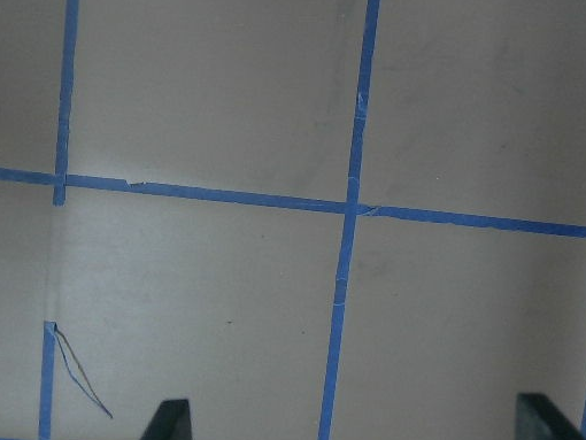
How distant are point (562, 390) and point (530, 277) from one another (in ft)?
0.361

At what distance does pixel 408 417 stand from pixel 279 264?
7.14 inches

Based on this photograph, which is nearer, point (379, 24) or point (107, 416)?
point (379, 24)

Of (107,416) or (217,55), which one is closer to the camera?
(217,55)

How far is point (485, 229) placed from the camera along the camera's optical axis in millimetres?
458

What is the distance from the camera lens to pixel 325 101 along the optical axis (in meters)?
0.445

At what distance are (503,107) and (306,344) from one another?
265 millimetres

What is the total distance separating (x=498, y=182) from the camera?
1.487 ft

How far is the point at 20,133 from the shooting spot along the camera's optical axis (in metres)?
0.448

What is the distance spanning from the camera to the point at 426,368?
473mm

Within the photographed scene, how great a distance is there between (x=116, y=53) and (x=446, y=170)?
0.291m

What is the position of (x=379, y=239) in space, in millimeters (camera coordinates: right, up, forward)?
(75, -17, 459)

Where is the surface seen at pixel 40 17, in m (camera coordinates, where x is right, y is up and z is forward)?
(-0.204, 0.164, 0.437)

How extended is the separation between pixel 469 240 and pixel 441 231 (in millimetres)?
26

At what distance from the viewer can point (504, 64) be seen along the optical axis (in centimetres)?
44.2

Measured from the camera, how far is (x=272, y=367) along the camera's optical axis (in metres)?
0.473

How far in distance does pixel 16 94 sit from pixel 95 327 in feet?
0.675

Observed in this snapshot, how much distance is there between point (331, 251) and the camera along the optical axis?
0.460m

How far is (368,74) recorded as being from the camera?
1.452ft

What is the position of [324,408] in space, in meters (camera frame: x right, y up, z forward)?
(0.028, -0.168, 0.477)
